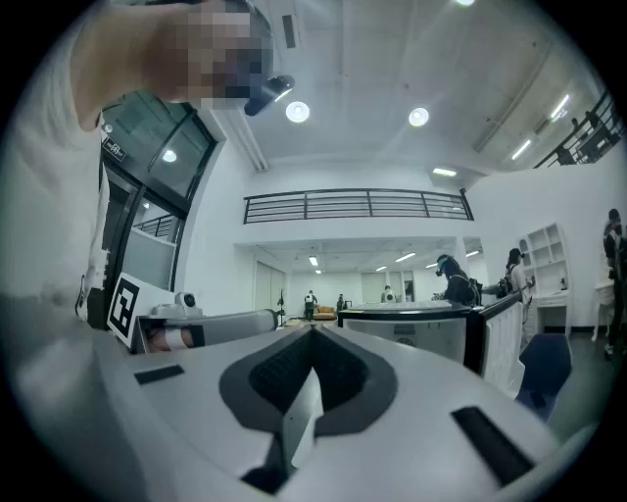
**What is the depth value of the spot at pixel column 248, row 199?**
That's 3635mm.

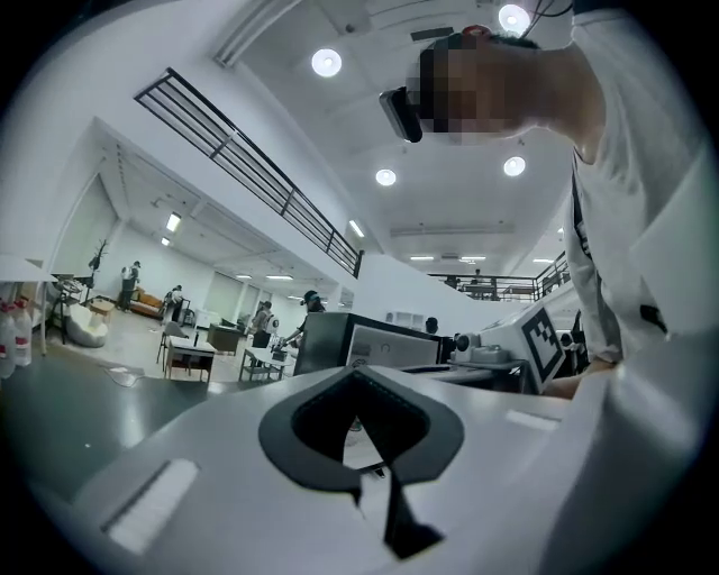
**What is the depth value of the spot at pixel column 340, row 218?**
That's 5041mm.

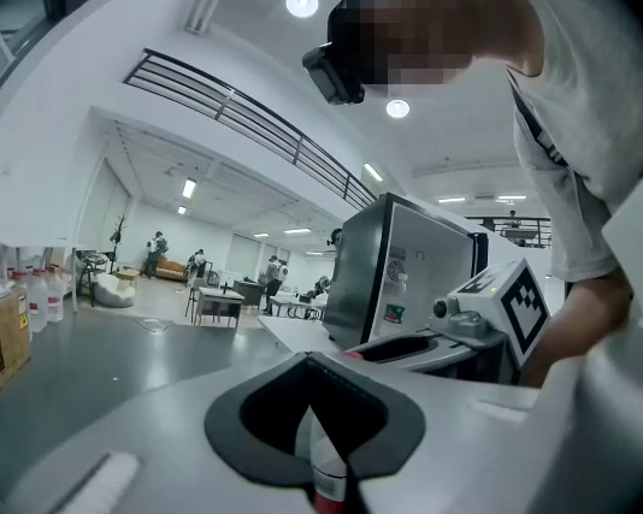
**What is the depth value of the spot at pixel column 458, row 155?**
That's 4916mm.

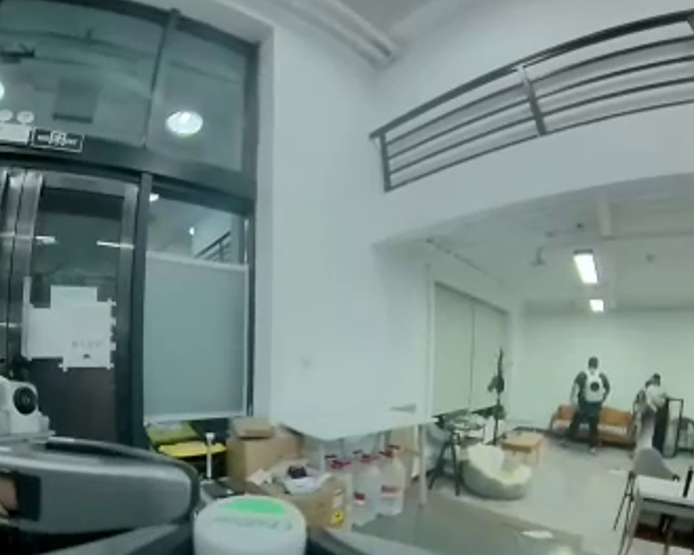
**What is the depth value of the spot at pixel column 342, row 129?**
That's 3448mm.

